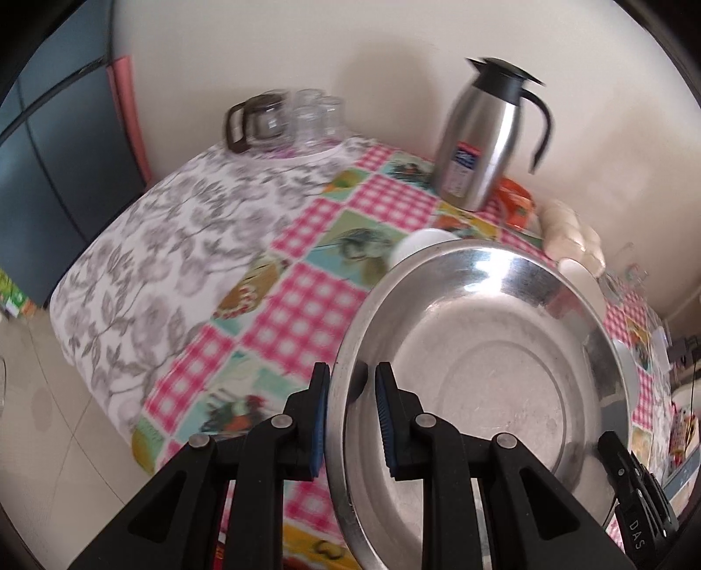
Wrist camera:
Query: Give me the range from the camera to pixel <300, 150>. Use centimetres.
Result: 45.9
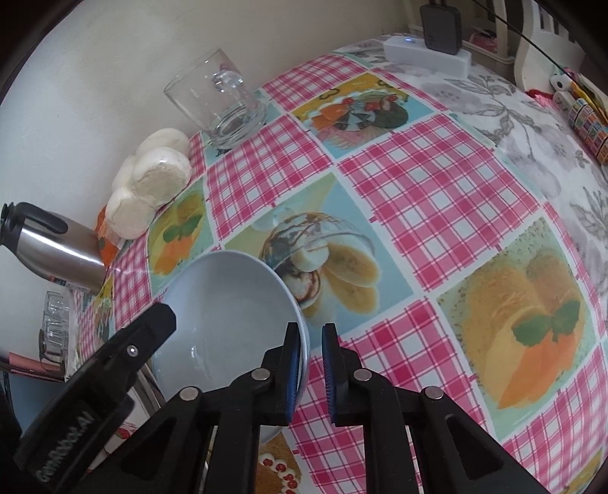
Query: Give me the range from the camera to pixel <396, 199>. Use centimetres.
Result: 15.3
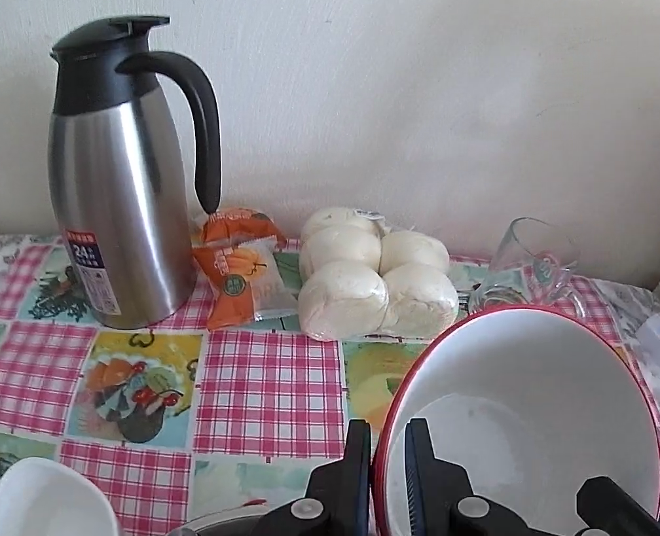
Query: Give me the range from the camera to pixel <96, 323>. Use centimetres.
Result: 36.4
